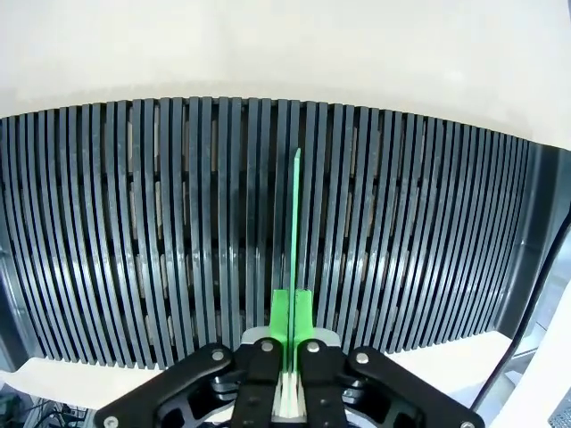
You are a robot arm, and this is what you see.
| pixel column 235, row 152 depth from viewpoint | 16.8 cm. |
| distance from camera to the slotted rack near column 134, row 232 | 17.5 cm. |
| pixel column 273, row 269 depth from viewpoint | 19.2 cm. |
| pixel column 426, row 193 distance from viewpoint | 19.5 cm. |
